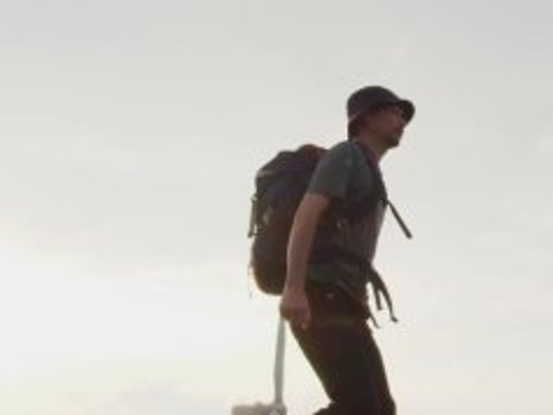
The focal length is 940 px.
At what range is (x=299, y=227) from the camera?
6369 millimetres

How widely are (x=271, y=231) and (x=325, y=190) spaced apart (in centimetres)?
61

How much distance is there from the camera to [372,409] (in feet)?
20.9

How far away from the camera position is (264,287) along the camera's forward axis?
272 inches

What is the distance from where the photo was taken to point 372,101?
716 centimetres

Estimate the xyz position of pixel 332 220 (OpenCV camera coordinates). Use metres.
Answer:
(0.40, 0.09, 6.69)

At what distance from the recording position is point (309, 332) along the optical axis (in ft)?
21.6

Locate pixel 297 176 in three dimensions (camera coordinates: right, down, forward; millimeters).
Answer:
(170, -229, 7076)

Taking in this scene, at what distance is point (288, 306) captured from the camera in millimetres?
6286

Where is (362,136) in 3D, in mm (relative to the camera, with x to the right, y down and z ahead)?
(660, -537, 7180)

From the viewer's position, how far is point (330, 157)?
6.63 metres

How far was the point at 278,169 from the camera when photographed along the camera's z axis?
7152 millimetres

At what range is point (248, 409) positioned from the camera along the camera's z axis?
8459mm
